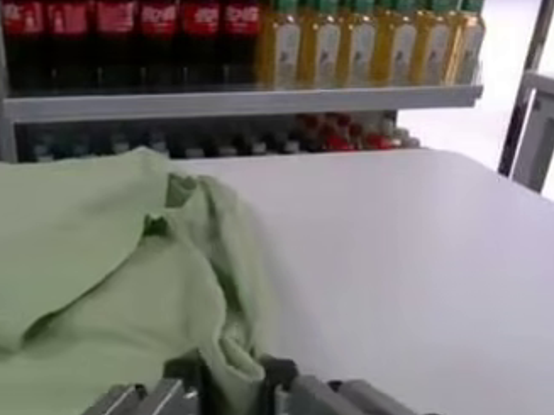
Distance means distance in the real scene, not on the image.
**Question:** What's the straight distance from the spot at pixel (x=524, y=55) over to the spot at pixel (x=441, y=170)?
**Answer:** around 156.9 cm

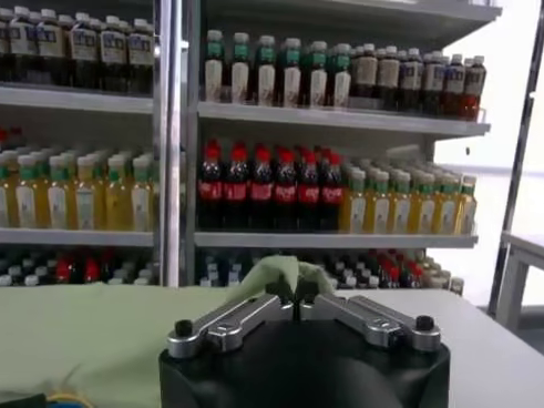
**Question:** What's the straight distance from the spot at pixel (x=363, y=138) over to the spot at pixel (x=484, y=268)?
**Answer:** around 100.7 cm

